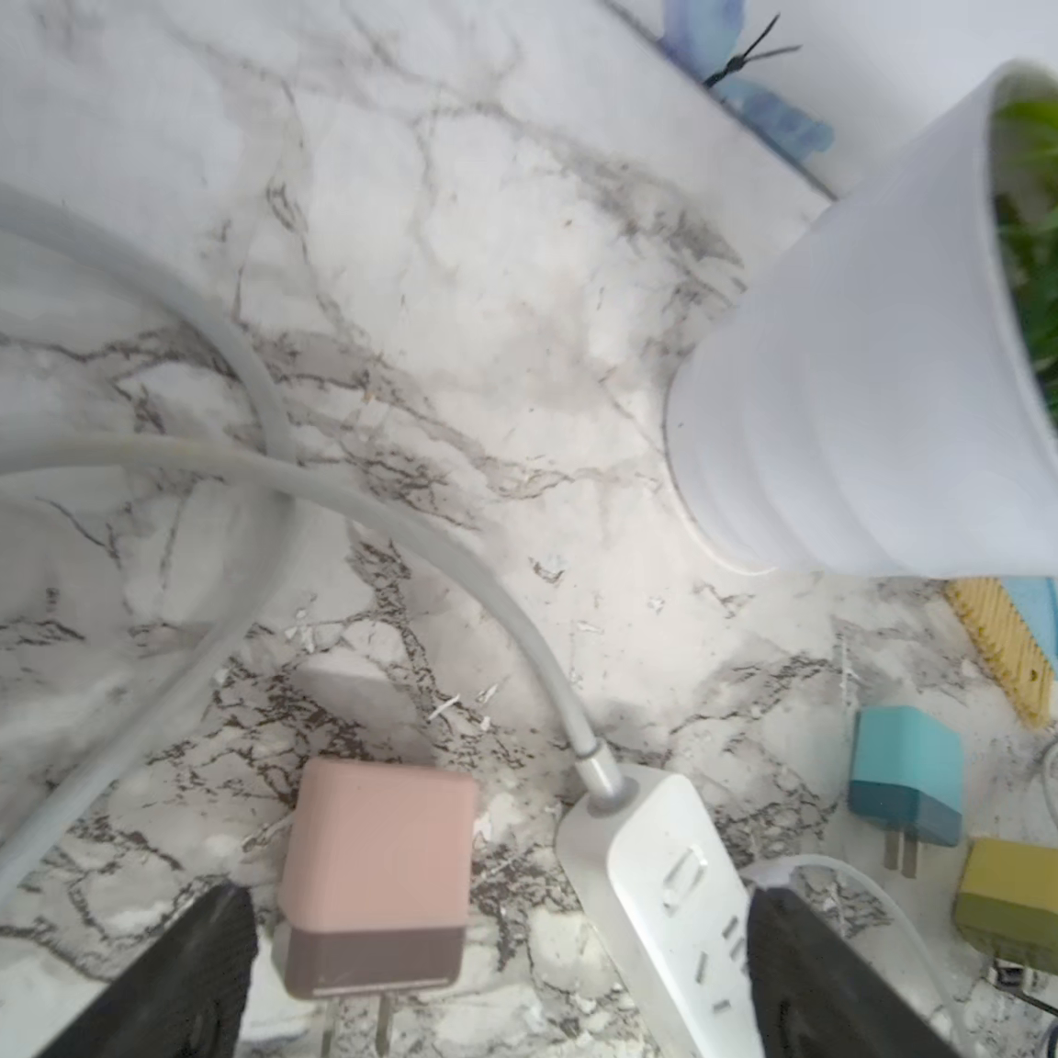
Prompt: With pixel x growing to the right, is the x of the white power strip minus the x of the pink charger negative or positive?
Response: Positive

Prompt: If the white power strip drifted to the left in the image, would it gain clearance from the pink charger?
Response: No

